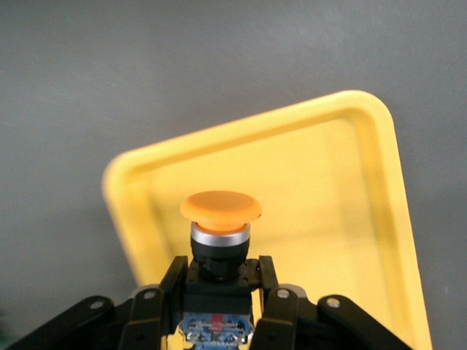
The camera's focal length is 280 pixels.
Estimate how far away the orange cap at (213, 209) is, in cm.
15.1
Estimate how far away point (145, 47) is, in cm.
26.8
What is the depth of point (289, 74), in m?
0.26
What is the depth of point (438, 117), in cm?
26.3
